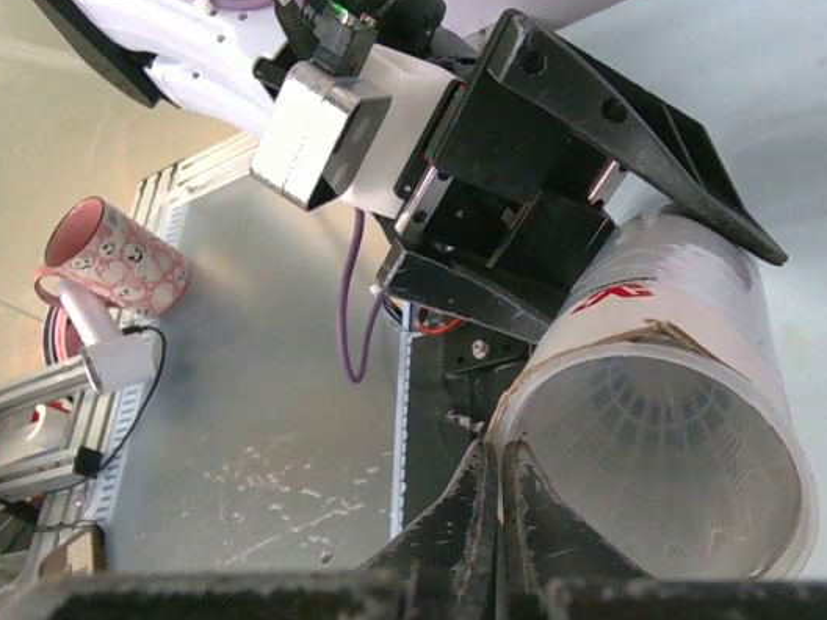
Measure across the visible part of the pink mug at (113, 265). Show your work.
Real size ~ 10.1 cm
Edges: (109, 304), (121, 211)
Apparent size = sqrt((121 - 109)**2 + (304 - 211)**2) = 94 px
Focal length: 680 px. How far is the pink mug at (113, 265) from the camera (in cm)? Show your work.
Distance = focal length * real size / apparent size = 680 * 10.1 / 94 = 73.1 cm
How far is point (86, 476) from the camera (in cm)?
68.9
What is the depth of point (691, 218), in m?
0.242
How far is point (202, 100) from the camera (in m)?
0.468
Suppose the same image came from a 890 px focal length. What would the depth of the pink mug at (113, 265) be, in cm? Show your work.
Distance = focal length * real size / apparent size = 890 * 10.1 / 94 = 95.6 cm
